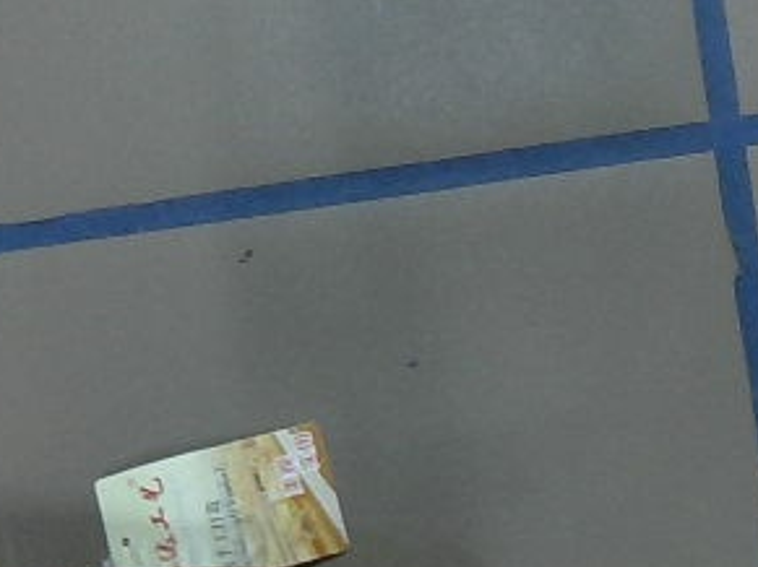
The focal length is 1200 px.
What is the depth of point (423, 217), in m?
0.39
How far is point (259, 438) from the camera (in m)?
0.38
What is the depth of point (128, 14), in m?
0.40
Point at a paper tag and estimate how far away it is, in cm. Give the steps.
Location: (246, 503)
Endpoints: (108, 542), (333, 486)
Size in pixels = sqrt((333 - 108)**2 + (542 - 486)**2) = 232 px
Real size ~ 7.2 cm
Distance = focal length * real size / size in pixels = 1200 * 7.2 / 232 = 37.2 cm
